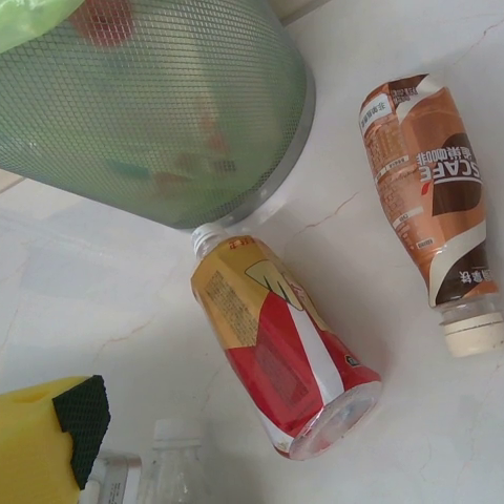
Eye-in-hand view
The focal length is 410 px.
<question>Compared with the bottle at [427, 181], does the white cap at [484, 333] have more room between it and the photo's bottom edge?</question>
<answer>no</answer>
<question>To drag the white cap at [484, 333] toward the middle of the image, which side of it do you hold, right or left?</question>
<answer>left</answer>
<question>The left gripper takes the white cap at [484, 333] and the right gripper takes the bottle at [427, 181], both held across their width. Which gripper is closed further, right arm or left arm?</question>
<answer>left arm</answer>
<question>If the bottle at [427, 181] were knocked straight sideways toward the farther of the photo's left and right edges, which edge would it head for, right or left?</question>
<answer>left</answer>
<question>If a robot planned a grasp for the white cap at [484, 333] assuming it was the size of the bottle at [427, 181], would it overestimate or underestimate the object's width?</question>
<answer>overestimate</answer>
